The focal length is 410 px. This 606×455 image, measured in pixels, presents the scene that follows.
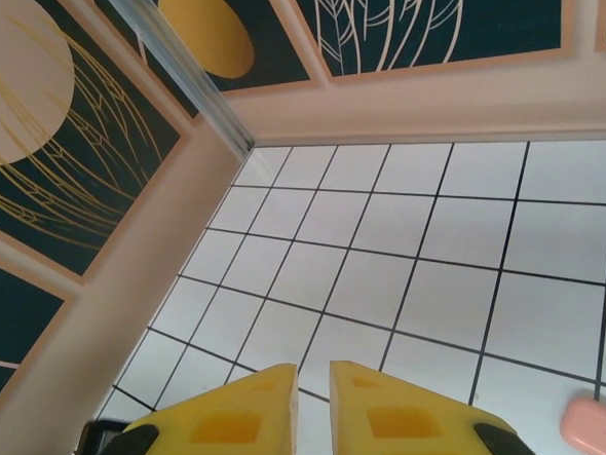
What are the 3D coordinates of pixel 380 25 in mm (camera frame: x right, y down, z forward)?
(101, -264, 531)

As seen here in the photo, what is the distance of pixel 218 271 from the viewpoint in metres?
0.672

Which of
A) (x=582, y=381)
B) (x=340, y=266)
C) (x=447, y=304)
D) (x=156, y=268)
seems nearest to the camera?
(x=582, y=381)

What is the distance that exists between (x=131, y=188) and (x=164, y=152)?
94 mm

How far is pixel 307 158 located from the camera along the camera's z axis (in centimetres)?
73.4

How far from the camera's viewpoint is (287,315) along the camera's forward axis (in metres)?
0.559

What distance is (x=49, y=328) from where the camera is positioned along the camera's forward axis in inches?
24.17

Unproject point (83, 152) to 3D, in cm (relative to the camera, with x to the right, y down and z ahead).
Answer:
(-34.4, -11.8, 63.5)

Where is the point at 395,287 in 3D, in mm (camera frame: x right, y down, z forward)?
(117, 75, 509)

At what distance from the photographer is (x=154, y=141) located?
73.0 cm

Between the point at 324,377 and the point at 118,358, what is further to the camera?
the point at 118,358

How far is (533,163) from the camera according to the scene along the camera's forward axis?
520 millimetres

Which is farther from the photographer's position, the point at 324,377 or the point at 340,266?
the point at 340,266

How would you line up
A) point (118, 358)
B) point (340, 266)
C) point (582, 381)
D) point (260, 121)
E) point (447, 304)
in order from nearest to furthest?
1. point (582, 381)
2. point (447, 304)
3. point (340, 266)
4. point (118, 358)
5. point (260, 121)

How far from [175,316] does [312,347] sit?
264 millimetres

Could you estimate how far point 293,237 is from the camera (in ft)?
2.097

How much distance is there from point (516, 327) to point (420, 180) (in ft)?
0.812

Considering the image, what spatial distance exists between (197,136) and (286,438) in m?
0.797

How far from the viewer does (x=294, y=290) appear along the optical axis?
579 mm

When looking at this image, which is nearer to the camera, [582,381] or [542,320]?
[582,381]

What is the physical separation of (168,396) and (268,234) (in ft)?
0.928

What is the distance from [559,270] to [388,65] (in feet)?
1.144

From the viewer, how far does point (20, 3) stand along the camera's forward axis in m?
0.551
